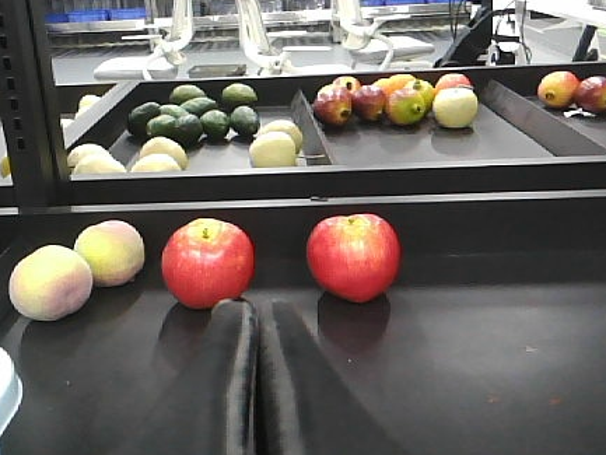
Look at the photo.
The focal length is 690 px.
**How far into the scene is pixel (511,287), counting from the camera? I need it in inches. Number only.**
30.2

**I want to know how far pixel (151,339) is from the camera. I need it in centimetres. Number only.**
68.6

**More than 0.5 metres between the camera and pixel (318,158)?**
yes

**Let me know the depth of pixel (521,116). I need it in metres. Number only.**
1.350

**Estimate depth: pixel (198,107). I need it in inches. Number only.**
55.0

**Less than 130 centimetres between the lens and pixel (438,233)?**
yes

